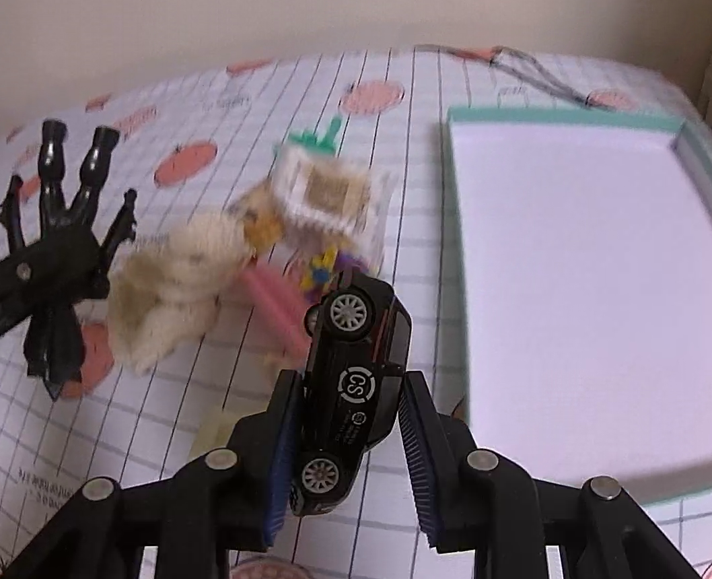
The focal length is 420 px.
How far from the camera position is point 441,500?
6.8 cm

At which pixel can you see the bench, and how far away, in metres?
[23,446], 0.232 metres

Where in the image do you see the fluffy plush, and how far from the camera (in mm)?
(171, 297), 265 mm

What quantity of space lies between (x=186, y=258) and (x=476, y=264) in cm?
19.6

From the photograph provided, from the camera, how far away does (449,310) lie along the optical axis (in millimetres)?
255

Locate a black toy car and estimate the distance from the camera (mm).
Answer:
(352, 398), 103 mm

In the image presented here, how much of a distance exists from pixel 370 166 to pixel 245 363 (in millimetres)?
193

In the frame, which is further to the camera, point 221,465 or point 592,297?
point 592,297

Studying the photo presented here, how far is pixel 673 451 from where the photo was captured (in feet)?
0.588

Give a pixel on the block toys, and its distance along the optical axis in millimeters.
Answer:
(322, 196), 298 millimeters

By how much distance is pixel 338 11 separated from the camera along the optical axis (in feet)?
1.515

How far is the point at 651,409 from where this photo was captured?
19.7cm

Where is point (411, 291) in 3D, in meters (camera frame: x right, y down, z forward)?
(0.036, 0.001, 0.267)

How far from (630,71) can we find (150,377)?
2.078ft

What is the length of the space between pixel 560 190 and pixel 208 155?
0.336 meters

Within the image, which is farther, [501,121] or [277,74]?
[277,74]

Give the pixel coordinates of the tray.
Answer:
[624, 293]

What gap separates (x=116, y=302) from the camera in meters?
0.256

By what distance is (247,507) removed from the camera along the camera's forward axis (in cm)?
6.6

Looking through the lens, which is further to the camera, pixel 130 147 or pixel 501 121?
pixel 130 147

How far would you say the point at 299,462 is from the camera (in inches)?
3.91

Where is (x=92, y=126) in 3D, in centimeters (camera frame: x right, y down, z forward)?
(-40.2, -24.6, 50.5)
